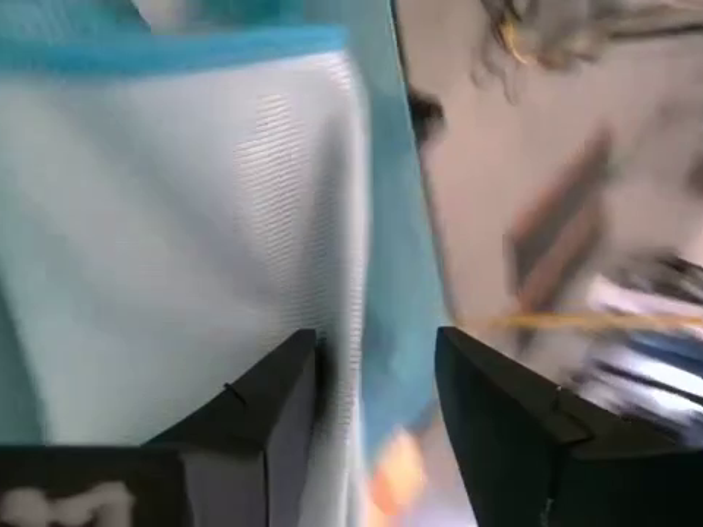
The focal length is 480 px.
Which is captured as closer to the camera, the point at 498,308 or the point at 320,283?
the point at 320,283

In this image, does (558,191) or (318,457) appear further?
(558,191)

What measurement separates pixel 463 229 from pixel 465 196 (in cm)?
12.8

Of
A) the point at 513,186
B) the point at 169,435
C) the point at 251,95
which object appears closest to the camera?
the point at 169,435

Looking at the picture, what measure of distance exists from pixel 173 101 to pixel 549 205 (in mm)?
2485

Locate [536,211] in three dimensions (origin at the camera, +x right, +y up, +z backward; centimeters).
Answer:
(87.3, 24.6, -229.0)

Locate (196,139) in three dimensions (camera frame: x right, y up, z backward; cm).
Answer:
(-3.4, 2.7, -10.4)

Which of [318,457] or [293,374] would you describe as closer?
[293,374]

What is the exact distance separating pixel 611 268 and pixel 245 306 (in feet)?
10.86

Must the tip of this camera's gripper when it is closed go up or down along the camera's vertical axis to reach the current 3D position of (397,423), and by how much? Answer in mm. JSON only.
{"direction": "down", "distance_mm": 39}

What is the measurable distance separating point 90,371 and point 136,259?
0.03m

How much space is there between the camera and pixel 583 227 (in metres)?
2.64

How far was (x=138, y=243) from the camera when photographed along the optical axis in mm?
110

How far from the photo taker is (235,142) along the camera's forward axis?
4.14 inches

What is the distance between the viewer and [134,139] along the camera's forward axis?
103mm

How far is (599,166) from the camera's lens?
8.581 ft

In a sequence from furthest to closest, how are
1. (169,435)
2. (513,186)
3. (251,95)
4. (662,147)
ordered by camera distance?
(662,147), (513,186), (251,95), (169,435)

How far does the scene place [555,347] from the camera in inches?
103.20

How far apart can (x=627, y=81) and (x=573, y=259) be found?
3.284 ft

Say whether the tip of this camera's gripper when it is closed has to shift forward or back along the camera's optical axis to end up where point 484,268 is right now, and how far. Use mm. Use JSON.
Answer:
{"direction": "forward", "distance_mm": 1963}

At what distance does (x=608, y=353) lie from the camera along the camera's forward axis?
2.79 metres

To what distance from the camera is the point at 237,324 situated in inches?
4.59

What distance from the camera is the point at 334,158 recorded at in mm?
111

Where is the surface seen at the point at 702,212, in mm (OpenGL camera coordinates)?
(2638, 381, -3679)

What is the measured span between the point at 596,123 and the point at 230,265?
9.250 ft

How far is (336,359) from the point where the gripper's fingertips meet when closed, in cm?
1.0

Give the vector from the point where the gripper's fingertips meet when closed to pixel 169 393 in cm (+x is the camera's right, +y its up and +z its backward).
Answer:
(-5.2, -1.4, -0.9)
